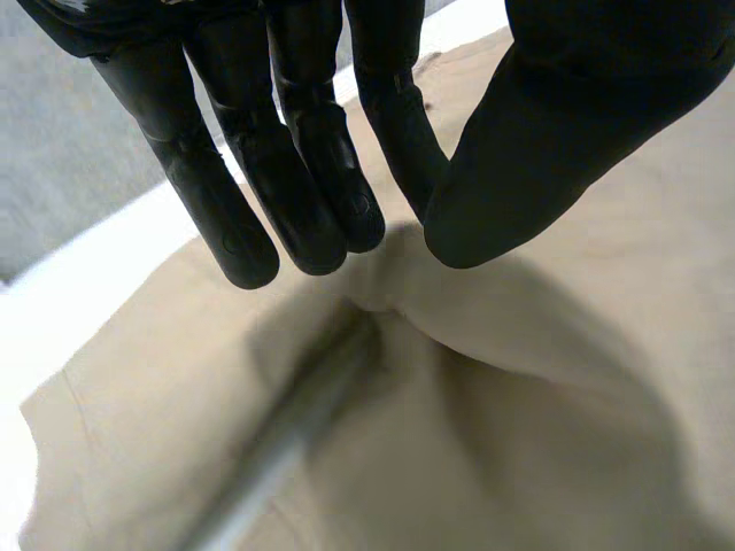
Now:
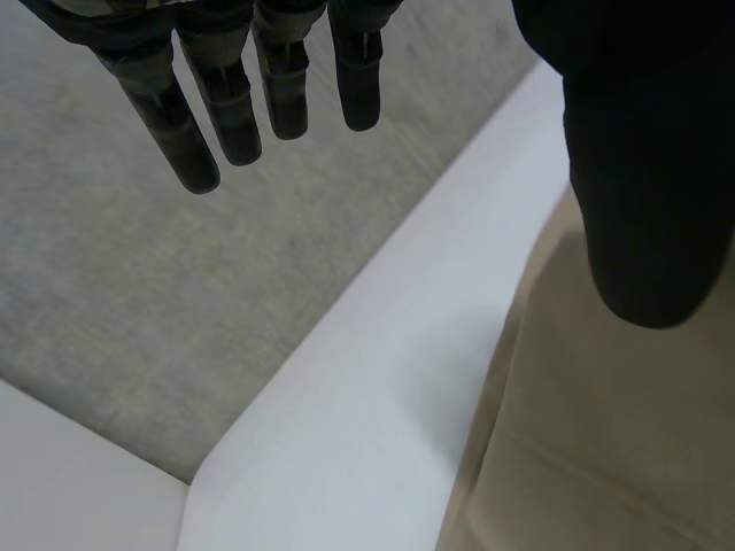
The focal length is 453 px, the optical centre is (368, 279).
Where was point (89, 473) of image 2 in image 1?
out of view
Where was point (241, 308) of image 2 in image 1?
[101, 137]
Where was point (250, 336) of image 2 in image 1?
[104, 167]
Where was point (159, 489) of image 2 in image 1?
out of view
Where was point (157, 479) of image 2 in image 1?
out of view
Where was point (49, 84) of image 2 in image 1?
out of view
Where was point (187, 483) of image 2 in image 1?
[5, 283]
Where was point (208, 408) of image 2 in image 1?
[44, 220]
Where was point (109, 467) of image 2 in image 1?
out of view
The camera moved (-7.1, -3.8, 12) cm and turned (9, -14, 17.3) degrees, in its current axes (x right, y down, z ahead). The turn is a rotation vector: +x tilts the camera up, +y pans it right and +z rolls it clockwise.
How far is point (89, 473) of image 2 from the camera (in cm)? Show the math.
Same point in image 1: out of view, so can't triangulate
Depth by eye: about 52.0 cm
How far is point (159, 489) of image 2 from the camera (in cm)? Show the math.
Same point in image 1: out of view, so can't triangulate
Depth by eye: about 58.1 cm
